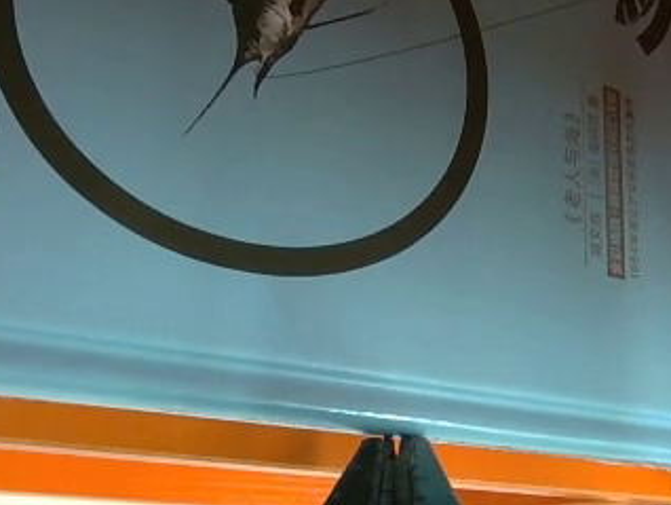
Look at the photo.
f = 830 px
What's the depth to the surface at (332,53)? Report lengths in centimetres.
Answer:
The estimated depth of the surface at (332,53) from the camera is 15.6 centimetres.
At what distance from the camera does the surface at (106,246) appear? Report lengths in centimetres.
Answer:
Seen from the camera, the surface at (106,246) lies at a depth of 13.1 centimetres.
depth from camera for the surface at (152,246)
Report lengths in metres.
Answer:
The depth of the surface at (152,246) is 0.133 metres.
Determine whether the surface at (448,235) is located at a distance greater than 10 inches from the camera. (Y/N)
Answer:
N
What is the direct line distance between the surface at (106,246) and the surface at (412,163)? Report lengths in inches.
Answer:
A straight line from the surface at (106,246) to the surface at (412,163) would be 2.3 inches long.
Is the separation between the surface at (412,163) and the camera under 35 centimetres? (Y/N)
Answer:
Y
